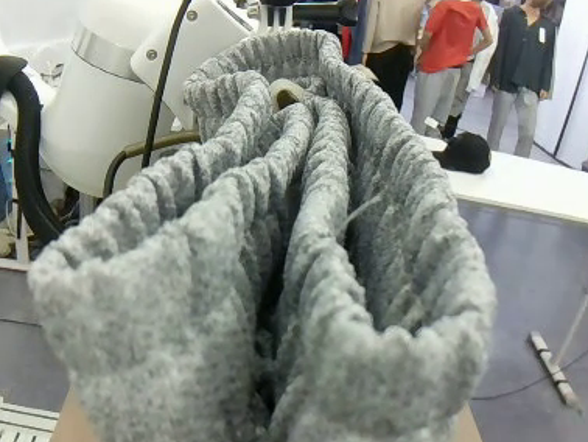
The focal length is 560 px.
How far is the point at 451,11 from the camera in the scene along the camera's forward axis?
349.6 centimetres

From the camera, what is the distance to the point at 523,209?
171.1 cm

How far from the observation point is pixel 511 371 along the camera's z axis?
2319mm

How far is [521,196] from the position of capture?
5.807 ft

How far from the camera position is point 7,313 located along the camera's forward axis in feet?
7.04

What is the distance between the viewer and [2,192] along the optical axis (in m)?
2.55

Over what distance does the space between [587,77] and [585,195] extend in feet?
13.12

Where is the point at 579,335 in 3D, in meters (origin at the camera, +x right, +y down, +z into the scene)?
(1.495, 0.580, 2.654)

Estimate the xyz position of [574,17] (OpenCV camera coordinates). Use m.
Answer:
(3.011, -2.262, 5.350)

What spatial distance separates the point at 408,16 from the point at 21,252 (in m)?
2.95

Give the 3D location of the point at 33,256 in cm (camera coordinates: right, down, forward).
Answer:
(-122.1, 14.7, 245.4)

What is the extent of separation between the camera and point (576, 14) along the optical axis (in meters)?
5.30

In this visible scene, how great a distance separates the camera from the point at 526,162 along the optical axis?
217.7 centimetres

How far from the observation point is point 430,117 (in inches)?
151.52
